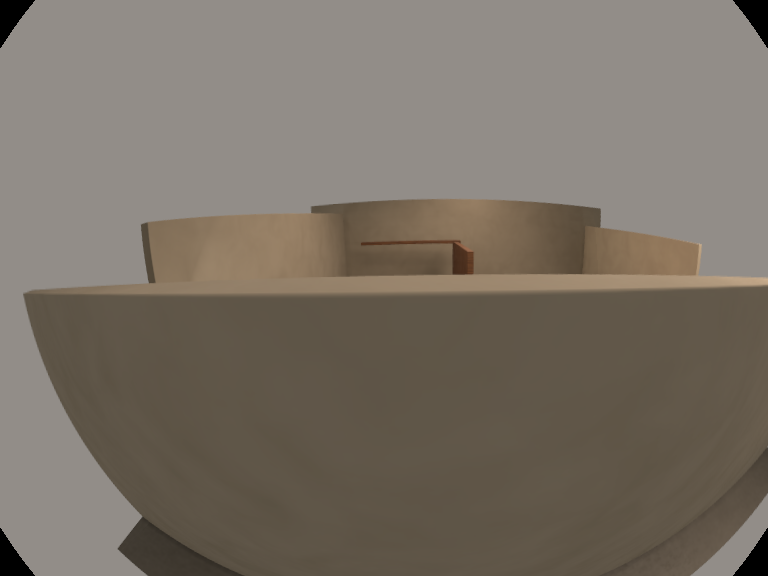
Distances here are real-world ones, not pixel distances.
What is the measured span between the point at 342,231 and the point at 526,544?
16.411 feet

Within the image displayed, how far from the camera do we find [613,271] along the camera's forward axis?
3.592 meters

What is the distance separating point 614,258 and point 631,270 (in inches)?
20.13

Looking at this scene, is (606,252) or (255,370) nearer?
(255,370)

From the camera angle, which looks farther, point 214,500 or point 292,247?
point 292,247

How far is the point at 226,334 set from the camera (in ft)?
0.948

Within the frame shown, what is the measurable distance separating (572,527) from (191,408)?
2.766 feet

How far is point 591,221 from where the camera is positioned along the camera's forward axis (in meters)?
4.376

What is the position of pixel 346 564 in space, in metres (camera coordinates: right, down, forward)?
(-0.102, 0.754, 0.464)

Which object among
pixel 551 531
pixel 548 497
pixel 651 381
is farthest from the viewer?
pixel 551 531

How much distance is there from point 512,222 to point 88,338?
17.916 ft

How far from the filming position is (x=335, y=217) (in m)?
4.510

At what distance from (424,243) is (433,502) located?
170.92 inches

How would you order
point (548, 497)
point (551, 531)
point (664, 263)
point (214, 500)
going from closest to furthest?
point (548, 497)
point (551, 531)
point (214, 500)
point (664, 263)

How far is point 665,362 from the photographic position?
0.232 meters

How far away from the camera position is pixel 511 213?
4.596 metres

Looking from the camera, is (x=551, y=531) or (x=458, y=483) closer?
(x=458, y=483)

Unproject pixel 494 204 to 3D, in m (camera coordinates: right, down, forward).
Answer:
(2.042, -1.543, 4.598)

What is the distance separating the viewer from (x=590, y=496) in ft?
1.025

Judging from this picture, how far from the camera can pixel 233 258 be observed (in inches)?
72.72

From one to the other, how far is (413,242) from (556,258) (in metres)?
2.966

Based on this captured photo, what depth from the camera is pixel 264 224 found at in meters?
2.287

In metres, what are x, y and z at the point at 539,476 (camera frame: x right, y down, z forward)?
(0.239, 0.289, 0.300)
